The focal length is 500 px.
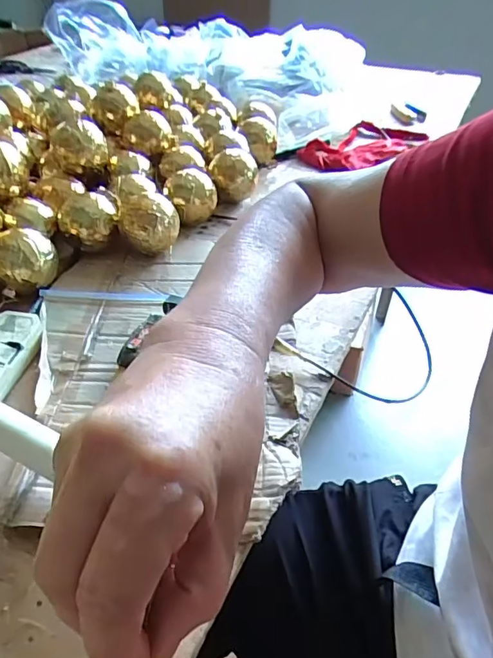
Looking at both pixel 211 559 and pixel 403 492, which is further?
pixel 403 492

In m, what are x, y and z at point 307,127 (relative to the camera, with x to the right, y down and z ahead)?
(0.121, -0.402, 0.994)

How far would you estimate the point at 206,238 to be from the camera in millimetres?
710

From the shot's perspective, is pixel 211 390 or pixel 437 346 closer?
pixel 211 390

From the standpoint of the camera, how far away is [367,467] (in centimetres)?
125.9

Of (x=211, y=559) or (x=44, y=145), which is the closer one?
(x=211, y=559)

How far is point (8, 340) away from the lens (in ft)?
1.658

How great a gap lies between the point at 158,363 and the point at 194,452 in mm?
53

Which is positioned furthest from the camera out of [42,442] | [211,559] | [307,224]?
[42,442]

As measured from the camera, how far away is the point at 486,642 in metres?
0.293

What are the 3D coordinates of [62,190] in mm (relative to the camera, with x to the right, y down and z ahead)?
(-249, -187, 674)

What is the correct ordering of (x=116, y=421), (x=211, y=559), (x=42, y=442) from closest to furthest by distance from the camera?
(x=116, y=421) → (x=211, y=559) → (x=42, y=442)

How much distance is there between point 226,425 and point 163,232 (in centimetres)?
48.5

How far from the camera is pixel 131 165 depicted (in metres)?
0.742

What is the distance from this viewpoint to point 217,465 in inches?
6.41

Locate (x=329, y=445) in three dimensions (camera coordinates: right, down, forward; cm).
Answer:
(20.9, 29.4, 126.4)

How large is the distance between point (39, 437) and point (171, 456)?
26.9 centimetres

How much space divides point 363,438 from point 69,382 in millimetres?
958

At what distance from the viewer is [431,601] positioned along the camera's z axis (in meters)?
0.337

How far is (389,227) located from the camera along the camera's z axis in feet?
0.931

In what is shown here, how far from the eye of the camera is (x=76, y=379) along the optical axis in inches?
19.51

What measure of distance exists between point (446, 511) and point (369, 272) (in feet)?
0.616

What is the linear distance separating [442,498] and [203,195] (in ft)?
1.626
